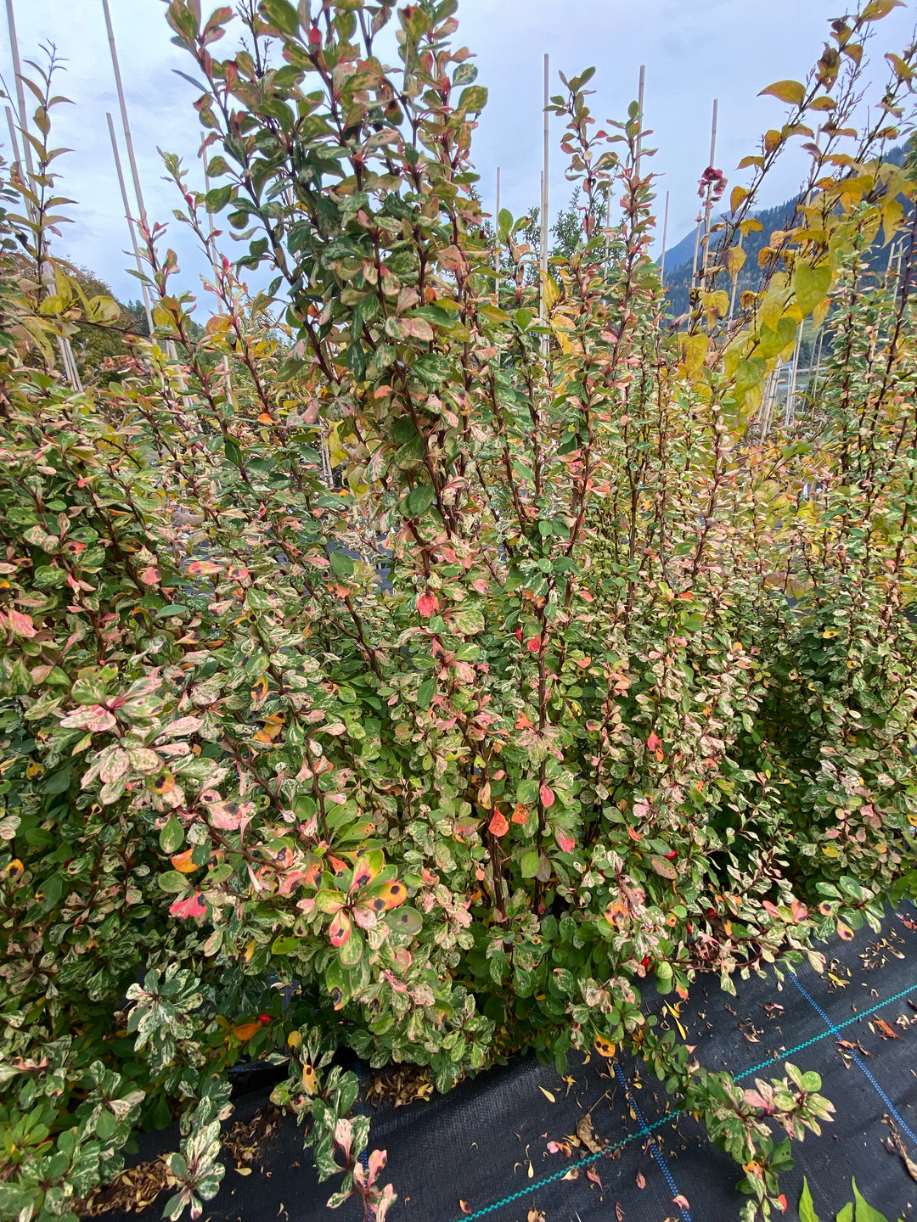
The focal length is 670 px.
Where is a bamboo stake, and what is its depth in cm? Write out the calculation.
Position in the image: (545, 193)
Opposite edges: (543, 316), (545, 54)
Apparent span = √((545 - 543)² + (316 - 54)²) = 262 px
Physical span ≈ 56.7 cm
Depth = focal length · physical span / apparent span = 670 · 56.7 / 262 = 145.0 cm
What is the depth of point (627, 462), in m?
0.83
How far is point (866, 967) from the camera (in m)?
0.90
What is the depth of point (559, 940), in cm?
77.3
